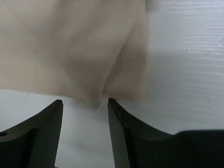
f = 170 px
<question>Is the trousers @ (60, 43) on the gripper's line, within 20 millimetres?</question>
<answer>no</answer>
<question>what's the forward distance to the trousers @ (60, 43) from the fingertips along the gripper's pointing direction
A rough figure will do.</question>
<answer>5 centimetres</answer>
